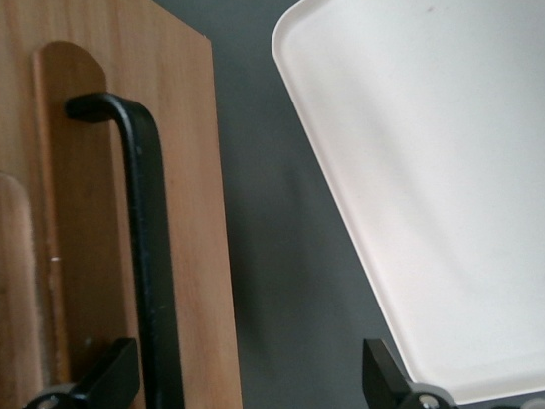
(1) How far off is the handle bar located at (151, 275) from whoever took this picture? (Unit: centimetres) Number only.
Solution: 12.6
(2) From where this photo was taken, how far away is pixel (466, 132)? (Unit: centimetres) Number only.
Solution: 32.5
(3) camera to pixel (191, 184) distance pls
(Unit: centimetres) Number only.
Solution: 21.5
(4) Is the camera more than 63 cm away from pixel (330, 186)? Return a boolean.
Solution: False
